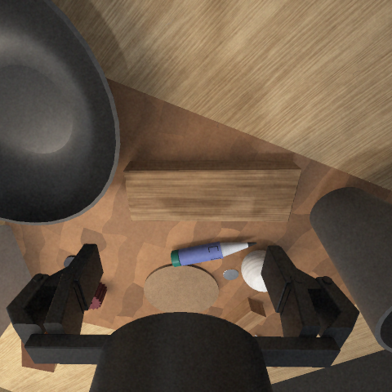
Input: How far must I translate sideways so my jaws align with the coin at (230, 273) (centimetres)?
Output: Estimate: 6.0 centimetres to the right.
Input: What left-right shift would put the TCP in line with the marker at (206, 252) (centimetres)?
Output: Roughly 2.6 centimetres to the right for the marker at (206, 252).
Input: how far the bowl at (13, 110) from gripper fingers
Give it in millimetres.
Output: It's 184 millimetres.
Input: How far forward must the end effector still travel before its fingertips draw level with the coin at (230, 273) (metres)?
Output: 0.082 metres more.
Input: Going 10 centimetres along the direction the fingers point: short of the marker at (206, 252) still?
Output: No
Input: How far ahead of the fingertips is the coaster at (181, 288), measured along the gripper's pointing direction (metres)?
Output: The coaster at (181, 288) is 0.082 metres ahead.
